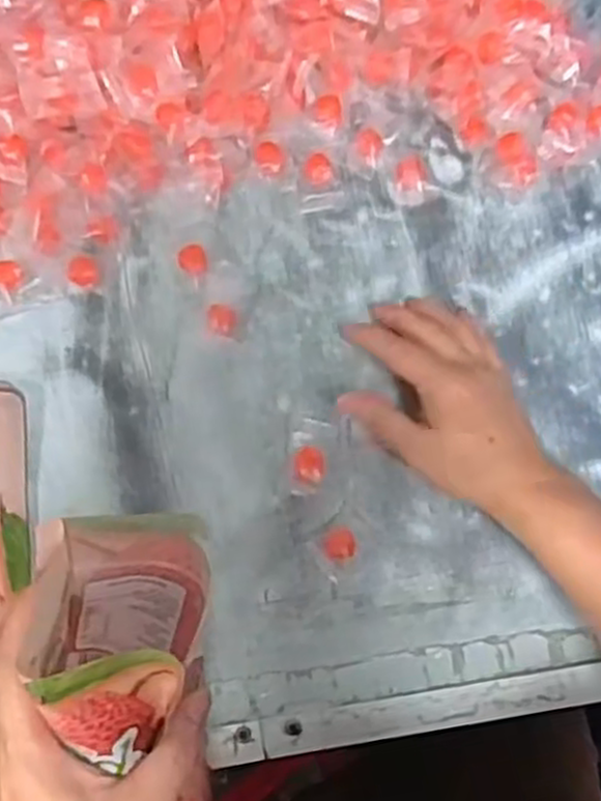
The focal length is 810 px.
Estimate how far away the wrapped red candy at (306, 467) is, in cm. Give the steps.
Endpoints: (305, 433), (305, 494)
Physical span ≈ 4.1 cm
Apparent span = 494 − 433 = 61 px
Depth = focal length × physical span / apparent span = 810 × 4.1 / 61 = 54.4 cm
